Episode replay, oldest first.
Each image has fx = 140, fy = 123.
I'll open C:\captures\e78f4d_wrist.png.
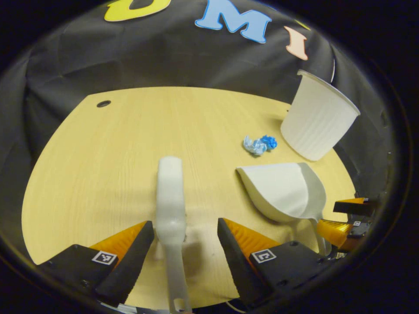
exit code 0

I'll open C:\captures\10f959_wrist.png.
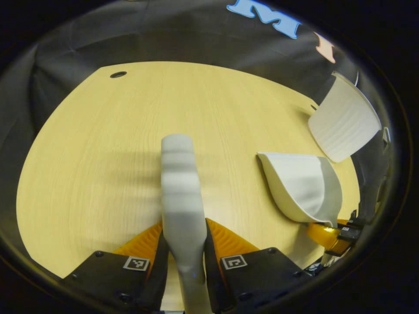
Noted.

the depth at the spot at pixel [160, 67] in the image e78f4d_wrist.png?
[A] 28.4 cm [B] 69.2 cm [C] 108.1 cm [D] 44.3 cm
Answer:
D
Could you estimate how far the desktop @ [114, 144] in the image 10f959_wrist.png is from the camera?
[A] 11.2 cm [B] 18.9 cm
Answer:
B
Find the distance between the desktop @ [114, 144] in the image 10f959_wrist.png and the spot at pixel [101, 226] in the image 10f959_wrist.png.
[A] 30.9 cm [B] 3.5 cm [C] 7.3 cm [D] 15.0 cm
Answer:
D
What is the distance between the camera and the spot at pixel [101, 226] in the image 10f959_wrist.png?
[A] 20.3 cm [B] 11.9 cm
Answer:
B
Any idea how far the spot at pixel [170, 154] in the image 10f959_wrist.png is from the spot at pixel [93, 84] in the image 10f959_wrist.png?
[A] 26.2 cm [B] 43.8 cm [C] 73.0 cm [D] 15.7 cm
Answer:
B
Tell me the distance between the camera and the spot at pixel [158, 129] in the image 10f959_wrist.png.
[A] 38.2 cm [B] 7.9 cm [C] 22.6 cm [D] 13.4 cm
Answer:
C
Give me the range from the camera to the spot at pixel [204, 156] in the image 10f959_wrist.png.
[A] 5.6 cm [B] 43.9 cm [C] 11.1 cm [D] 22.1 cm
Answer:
D
